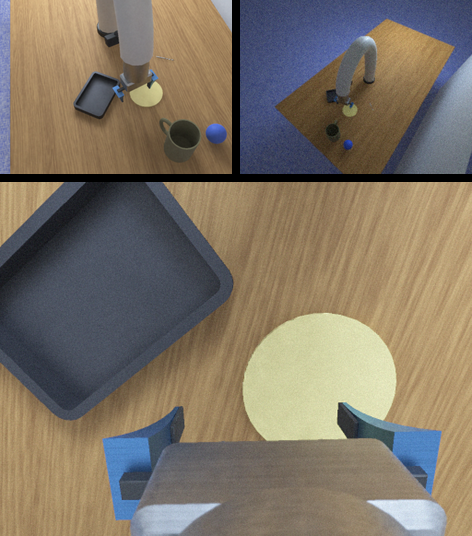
- the tray at pixel (101,290) depth (from camera) (mm): 174
- the coaster at pixel (316,376)–pixel (189,467) distance (mm): 124
- pixel (397,264) depth (from camera) (mm): 172
- depth to pixel (398,257) (mm): 171
- proximity winner pixel (461,506) vs the coaster at pixel (316,376): coaster at pixel (316,376)
- farther from lens, pixel (251,192) or pixel (189,467): pixel (251,192)
- pixel (186,198) depth estimate (mm): 163
- sensor-to-pixel (152,267) distance (mm): 171
